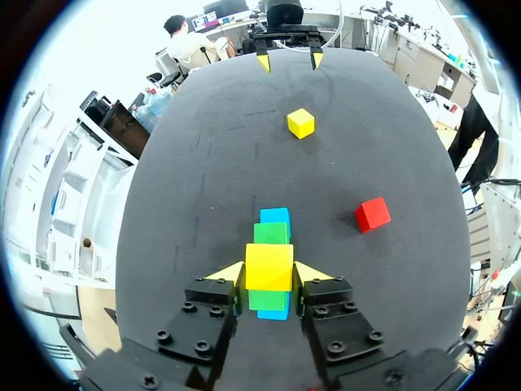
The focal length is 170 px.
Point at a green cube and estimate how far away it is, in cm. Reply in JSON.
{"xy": [266, 232], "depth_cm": 14.9}
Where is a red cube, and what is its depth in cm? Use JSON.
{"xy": [371, 215], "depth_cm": 16.4}
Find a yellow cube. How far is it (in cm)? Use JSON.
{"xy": [269, 261], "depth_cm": 10.6}
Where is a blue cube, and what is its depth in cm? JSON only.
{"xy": [278, 215], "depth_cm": 18.2}
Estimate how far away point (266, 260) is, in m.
0.106
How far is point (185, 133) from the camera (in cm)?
31.6
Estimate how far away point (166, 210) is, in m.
0.251
